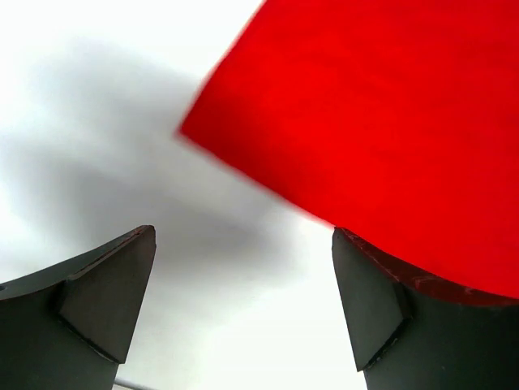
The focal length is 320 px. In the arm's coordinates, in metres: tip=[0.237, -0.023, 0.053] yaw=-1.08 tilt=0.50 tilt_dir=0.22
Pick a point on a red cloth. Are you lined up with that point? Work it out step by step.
Red cloth: at (371, 110)
Where the gripper would land: (234, 196)
Gap right in the picture ≈ 0.078 m
Gap up in the picture ≈ 0.050 m
Picture right, in the arm's axes = (cos(yaw), sin(yaw)) = (cos(-1.08), sin(-1.08)) = (0.471, -0.882)
Picture up, in the arm's axes = (-sin(yaw), cos(yaw)) = (0.882, 0.471)
Move = gap right × picture right + gap up × picture up = 0.078 × (0.471, -0.882) + 0.050 × (0.882, 0.471) = (0.081, -0.045) m
Goal = tip + move = (0.237, -0.023) + (0.081, -0.045) = (0.318, -0.068) m
Distance to move = √(0.081² + (-0.045)²) = 0.093 m
Lined up (within 0.02 m)? 0.093 ≥ 0.02, so no
